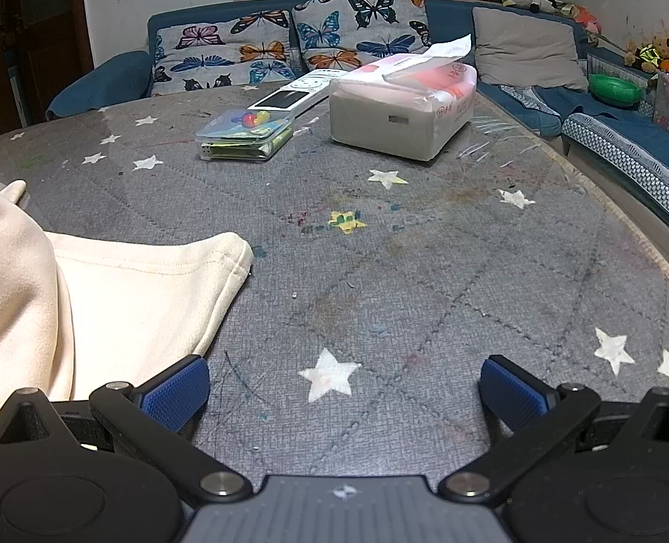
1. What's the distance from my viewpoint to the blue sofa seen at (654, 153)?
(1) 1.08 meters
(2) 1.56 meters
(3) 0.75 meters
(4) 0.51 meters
(1)
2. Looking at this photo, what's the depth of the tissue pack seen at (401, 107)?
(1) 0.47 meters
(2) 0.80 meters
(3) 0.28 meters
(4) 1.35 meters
(3)
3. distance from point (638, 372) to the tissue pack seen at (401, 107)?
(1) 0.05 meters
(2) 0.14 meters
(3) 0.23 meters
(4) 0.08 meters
(3)
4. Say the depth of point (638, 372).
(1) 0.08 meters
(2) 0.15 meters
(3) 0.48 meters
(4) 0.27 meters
(2)
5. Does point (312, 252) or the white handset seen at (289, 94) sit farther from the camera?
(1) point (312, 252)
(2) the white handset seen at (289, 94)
(2)
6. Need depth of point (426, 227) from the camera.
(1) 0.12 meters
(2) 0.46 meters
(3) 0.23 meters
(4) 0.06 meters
(3)
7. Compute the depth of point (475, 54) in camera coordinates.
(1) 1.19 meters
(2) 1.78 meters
(2)
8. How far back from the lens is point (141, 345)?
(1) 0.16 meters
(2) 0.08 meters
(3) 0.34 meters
(1)
